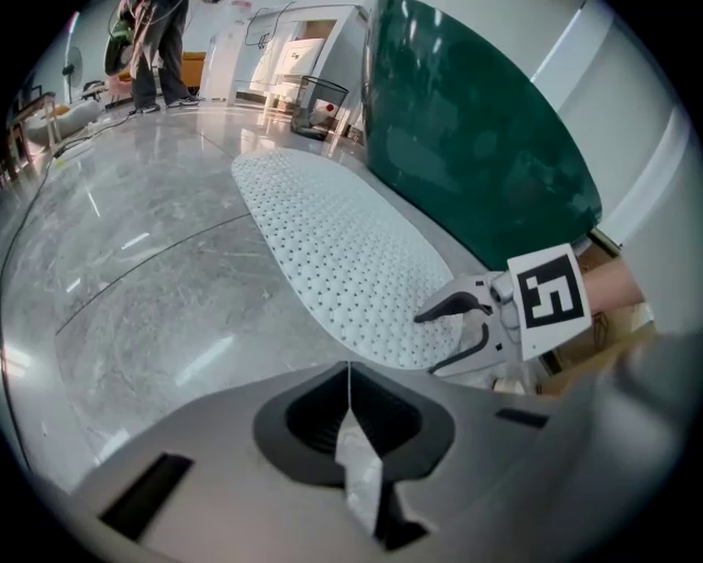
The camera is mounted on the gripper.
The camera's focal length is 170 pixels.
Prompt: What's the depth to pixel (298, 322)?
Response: 0.166 m.

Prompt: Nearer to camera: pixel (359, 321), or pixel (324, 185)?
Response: Pixel (359, 321).

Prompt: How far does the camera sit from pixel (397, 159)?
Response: 0.479 m.

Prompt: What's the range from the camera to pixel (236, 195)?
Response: 0.230 m.

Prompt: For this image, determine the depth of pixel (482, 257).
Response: 0.536 m.

